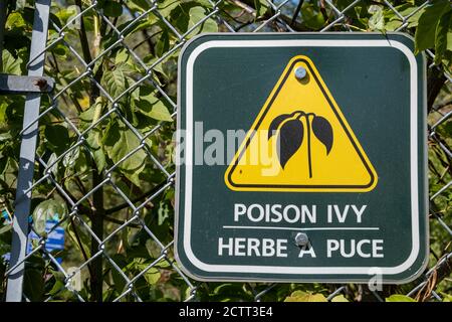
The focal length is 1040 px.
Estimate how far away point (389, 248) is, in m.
1.209
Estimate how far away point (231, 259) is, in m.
1.221
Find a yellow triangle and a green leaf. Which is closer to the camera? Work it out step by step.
Yellow triangle: pixel (301, 142), depth ~ 122.9 cm
Green leaf: pixel (123, 148), depth ~ 135.5 cm
Comparison: 122.9 < 135.5
Answer: yellow triangle
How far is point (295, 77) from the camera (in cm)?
123.7
